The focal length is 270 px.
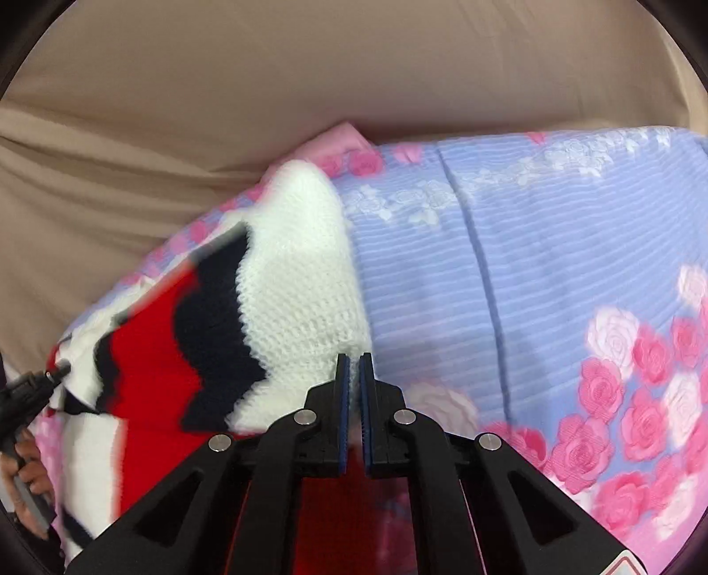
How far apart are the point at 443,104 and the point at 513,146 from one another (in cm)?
8.1

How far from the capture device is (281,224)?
0.16m

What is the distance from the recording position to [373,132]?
25.3 cm

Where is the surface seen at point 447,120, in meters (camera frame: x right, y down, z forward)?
(0.097, -0.184, 0.232)

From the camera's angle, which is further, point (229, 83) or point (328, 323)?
point (229, 83)

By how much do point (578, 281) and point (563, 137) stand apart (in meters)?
0.19

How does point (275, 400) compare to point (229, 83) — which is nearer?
point (275, 400)

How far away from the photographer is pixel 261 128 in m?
0.23

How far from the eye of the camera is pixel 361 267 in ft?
0.57

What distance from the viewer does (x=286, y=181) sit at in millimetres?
175

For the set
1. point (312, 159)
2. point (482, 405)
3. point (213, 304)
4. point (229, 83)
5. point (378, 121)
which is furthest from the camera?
point (312, 159)

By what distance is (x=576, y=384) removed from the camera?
0.09 m

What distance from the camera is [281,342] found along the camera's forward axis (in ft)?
0.42

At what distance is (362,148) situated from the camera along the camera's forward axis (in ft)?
0.85

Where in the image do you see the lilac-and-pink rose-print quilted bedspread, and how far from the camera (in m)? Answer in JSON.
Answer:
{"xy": [531, 266], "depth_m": 0.131}

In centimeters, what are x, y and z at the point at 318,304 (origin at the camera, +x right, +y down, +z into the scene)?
(-1.7, 0.4, 12.9)

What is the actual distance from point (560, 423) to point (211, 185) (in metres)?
0.40

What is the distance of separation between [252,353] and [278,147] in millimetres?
236
